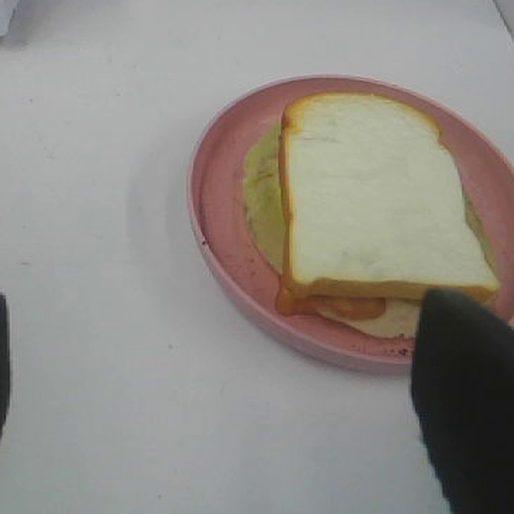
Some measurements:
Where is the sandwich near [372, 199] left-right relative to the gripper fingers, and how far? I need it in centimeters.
9.4 cm right, more or less.

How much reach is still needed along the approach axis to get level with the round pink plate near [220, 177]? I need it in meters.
Still 0.307 m.

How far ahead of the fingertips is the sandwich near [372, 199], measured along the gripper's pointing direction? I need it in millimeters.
Looks like 254 mm.

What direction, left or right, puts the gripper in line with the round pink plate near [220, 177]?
That's right.

